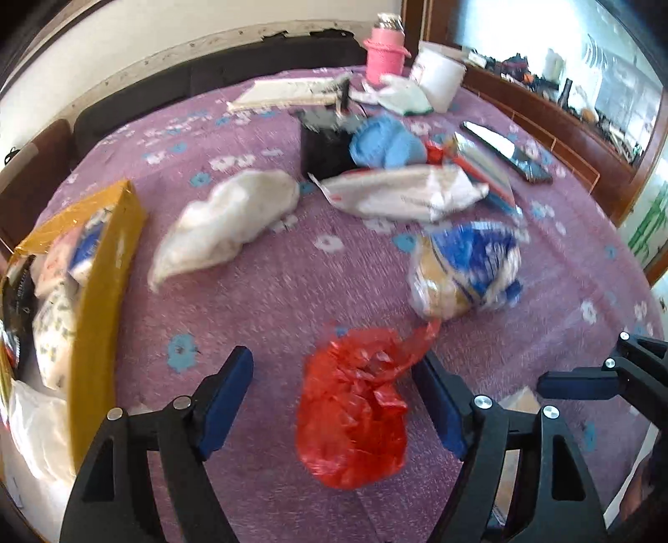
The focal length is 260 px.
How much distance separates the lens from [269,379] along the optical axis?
11.6cm

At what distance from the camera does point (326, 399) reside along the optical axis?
7.9 centimetres

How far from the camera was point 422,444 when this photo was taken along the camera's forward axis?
98 millimetres

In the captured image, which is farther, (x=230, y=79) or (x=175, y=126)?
(x=230, y=79)

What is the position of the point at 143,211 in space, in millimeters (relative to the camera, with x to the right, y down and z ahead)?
(-171, -63, 180)

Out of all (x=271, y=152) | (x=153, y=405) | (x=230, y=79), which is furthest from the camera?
(x=230, y=79)

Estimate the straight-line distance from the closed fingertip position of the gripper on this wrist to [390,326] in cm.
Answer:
3.3

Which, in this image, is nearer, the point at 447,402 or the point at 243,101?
the point at 447,402

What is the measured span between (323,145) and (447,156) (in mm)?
100

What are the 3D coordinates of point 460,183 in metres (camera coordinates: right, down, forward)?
(0.089, -0.068, 0.155)

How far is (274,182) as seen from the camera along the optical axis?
17.5cm

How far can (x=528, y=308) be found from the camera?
0.457 feet

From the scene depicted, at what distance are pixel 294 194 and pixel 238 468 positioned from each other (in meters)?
0.178

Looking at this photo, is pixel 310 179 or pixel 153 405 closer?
pixel 153 405

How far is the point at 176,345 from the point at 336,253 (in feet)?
0.370

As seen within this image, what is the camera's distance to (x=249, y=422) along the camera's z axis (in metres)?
0.104

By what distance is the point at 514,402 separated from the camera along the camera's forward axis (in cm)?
9.1

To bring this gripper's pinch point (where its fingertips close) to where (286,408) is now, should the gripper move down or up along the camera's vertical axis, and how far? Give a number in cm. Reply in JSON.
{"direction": "down", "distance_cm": 2.5}

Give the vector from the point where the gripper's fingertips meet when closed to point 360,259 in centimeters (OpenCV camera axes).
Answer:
(1.7, -4.8, 2.9)

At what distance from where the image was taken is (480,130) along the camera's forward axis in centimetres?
30.3

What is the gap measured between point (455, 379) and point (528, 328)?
0.314 ft

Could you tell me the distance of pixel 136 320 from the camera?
130 mm

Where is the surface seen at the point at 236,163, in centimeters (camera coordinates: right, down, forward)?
(-9.6, -11.7, 22.5)

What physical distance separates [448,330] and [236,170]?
22.3 cm

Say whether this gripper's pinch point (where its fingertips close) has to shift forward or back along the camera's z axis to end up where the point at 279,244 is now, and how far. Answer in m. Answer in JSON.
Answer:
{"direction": "forward", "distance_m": 0.035}

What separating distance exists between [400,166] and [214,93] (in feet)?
1.831

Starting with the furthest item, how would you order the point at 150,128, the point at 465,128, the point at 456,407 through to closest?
the point at 150,128 > the point at 465,128 > the point at 456,407
